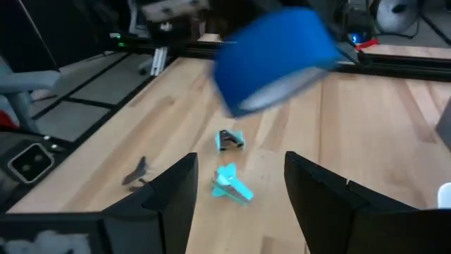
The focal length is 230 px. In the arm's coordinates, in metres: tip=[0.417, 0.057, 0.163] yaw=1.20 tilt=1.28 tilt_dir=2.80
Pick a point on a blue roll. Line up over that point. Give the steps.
Blue roll: pixel (278, 59)
Going straight down, the gripper lands: below the picture
Gap right in the picture ≈ 0.016 m
Gap up in the picture ≈ 0.020 m
Picture right, in the arm's axes = (cos(yaw), sin(yaw)) = (cos(1.20), sin(1.20)) = (0.362, 0.932)
Picture up, in the arm's axes = (-sin(yaw), cos(yaw)) = (-0.932, 0.362)
Move = gap right × picture right + gap up × picture up = 0.016 × (0.362, 0.932) + 0.020 × (-0.932, 0.362) = (-0.013, 0.022) m
New position = tip + move = (0.417, 0.057) + (-0.013, 0.022) = (0.404, 0.079) m
Length of the move = √((-0.013)² + 0.022²) = 0.026 m
Lined up already (within 0.02 m)? 0.026 ≥ 0.02, so no
